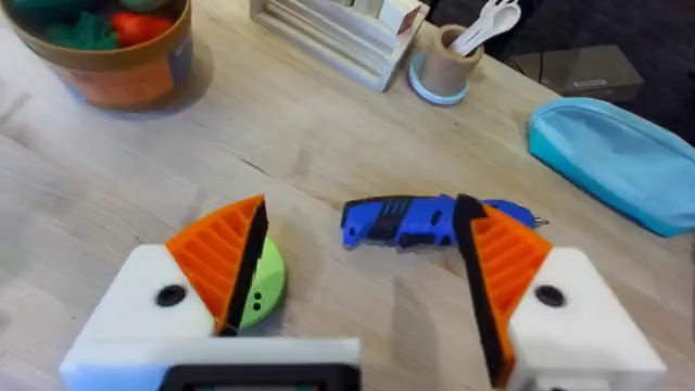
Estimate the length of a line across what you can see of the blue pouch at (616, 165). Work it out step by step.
True size ≈ 10.1 cm
Edges: (598, 196), (644, 119)
Size in the image = √((644 − 598)² + (196 − 119)²) = 90 px
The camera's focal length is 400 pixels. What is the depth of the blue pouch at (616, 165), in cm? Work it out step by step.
Depth = focal length × true size / size in the image = 400 × 10.1 / 90 = 44.9 cm
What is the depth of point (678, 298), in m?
0.457
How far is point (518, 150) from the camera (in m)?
0.491
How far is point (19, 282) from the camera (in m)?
0.313
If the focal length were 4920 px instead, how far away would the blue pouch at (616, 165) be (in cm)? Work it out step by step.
Depth = focal length × true size / size in the image = 4920 × 10.1 / 90 = 552.1 cm
